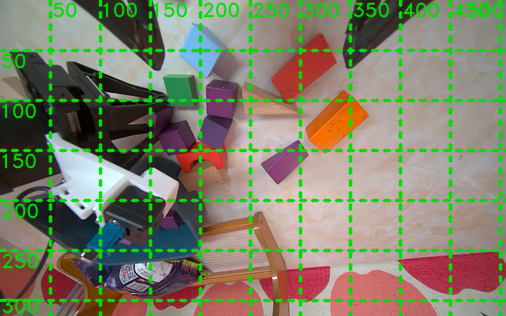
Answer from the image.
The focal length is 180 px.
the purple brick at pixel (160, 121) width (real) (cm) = 3
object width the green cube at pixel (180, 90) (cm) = 3
